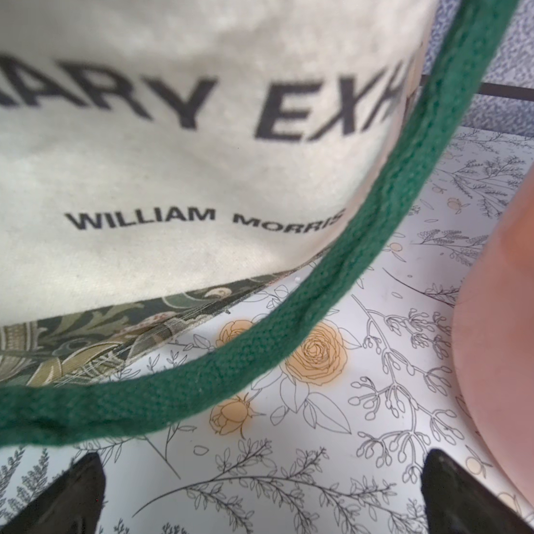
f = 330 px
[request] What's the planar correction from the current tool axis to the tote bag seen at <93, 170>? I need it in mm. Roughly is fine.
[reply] 36 millimeters to the left, then 77 millimeters up
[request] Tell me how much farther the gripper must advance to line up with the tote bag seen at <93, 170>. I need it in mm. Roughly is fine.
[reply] 10 millimeters
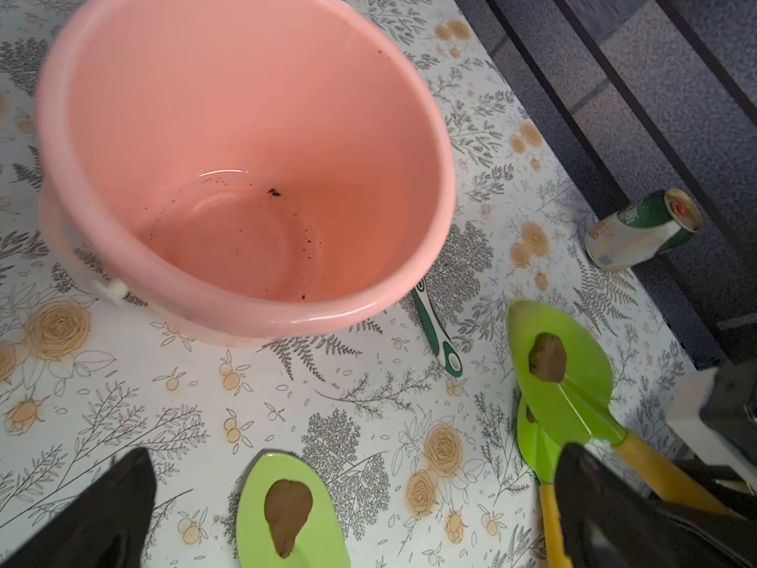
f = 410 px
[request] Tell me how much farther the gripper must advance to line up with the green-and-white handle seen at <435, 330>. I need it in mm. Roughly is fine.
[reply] 257 millimeters
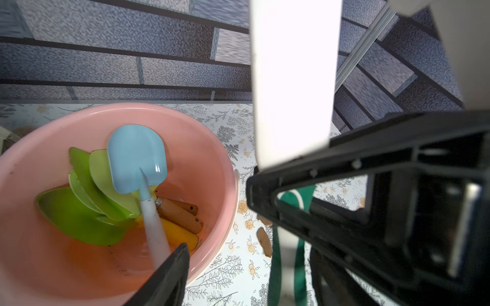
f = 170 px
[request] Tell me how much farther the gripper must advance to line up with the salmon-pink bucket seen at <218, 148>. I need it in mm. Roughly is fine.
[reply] 147 millimeters
